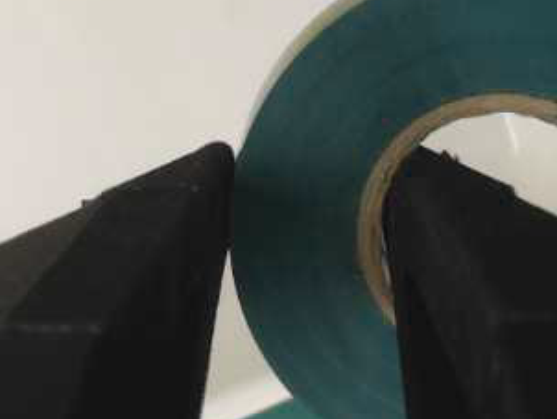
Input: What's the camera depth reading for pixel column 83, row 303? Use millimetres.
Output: ~96 mm
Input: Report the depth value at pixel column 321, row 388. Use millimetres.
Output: ~156 mm
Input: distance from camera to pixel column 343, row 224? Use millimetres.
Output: ~148 mm
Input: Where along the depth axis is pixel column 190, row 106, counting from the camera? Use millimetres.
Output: ~327 mm
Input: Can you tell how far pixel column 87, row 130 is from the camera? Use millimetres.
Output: ~325 mm
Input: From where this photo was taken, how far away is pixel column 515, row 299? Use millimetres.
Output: ~96 mm
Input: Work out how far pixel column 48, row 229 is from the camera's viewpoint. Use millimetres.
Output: ~117 mm
